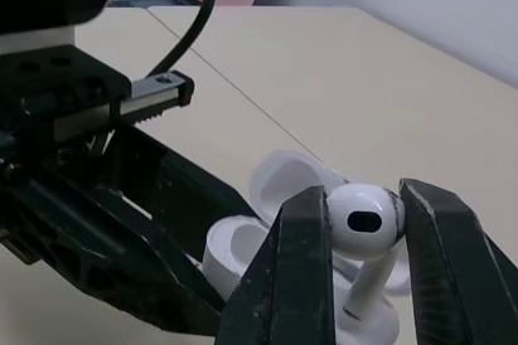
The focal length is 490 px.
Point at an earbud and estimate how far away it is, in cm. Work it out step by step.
Pixel: (366, 212)
Opposite edges: (366, 184), (366, 260)
Size in the image = 260 - 184 = 76 px
True size ≈ 1.5 cm
Distance from the camera = focal length × true size / size in the image = 490 × 1.5 / 76 = 9.7 cm
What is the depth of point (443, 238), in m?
0.07
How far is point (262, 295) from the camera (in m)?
0.07
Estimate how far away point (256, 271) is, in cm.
7.2
